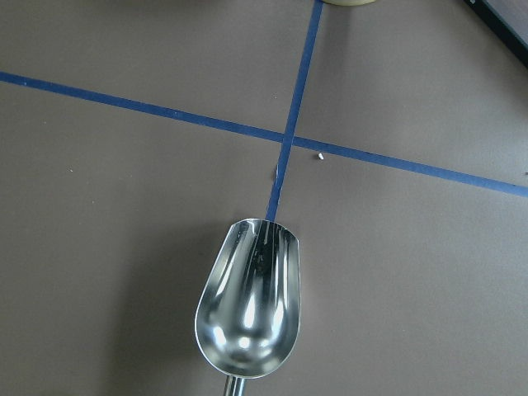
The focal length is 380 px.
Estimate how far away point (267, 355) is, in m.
0.358
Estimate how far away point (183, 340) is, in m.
0.392
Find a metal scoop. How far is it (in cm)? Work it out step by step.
Pixel: (248, 313)
Opposite edges: (247, 219), (247, 378)
Size in the image = 378 - 219 = 159 px
True size: about 14.9 cm
Depth = focal length * true size / size in the image = 380 * 14.9 / 159 = 35.6 cm
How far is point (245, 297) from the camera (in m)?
0.372
